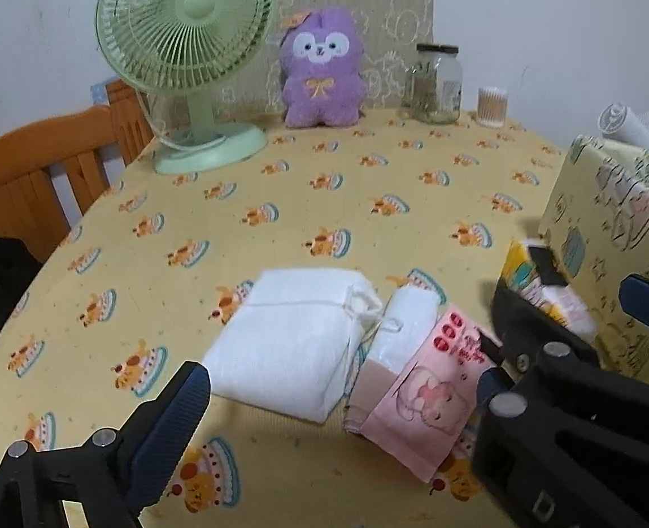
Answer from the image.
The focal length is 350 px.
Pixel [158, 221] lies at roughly 0.327 metres from the camera.
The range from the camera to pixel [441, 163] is 0.397 metres.
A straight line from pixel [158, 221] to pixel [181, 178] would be 0.112 metres long.
